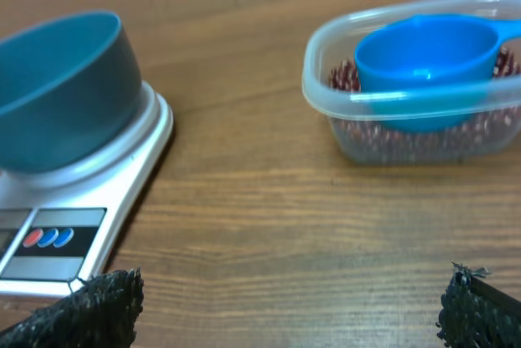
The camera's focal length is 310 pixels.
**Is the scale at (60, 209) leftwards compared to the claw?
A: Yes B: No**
A: Yes

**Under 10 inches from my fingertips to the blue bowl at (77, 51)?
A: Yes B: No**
B: No

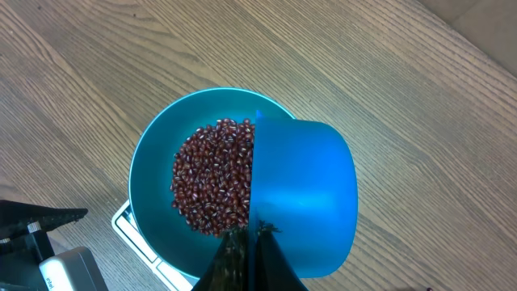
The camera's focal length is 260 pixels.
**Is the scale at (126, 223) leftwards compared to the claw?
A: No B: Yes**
B: Yes

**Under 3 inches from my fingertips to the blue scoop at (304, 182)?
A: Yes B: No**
A: Yes

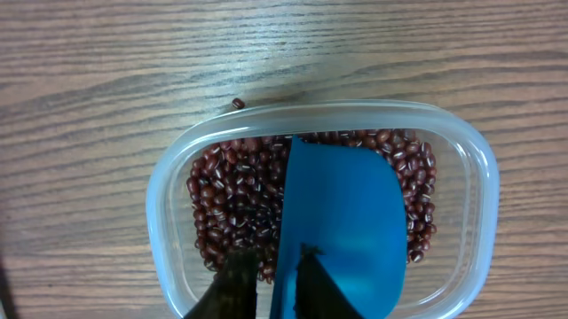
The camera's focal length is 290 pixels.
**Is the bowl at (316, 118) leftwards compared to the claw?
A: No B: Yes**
A: No

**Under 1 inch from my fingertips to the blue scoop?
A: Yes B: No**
B: No

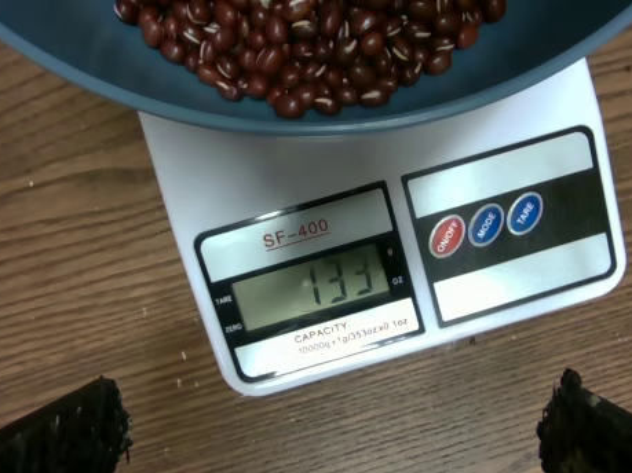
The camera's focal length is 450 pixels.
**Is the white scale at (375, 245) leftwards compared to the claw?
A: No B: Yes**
A: No

